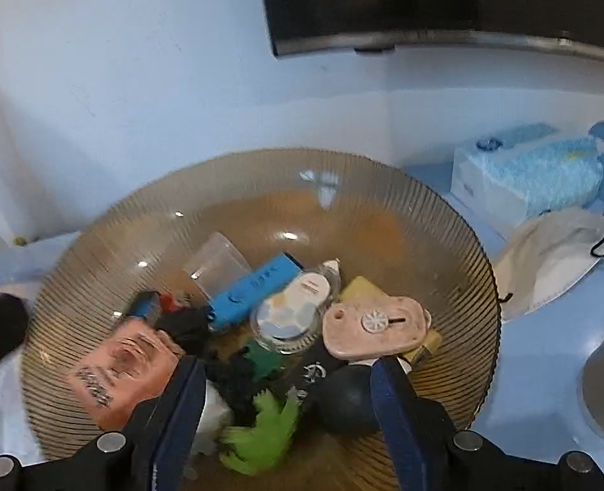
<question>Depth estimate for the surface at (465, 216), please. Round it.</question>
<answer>0.33 m</answer>
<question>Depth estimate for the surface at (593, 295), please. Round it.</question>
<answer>0.25 m</answer>
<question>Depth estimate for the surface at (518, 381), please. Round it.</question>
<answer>0.21 m</answer>
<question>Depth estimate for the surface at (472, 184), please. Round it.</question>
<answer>0.32 m</answer>
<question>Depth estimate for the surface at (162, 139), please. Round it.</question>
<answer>0.34 m</answer>
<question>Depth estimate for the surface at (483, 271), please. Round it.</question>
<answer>0.19 m</answer>
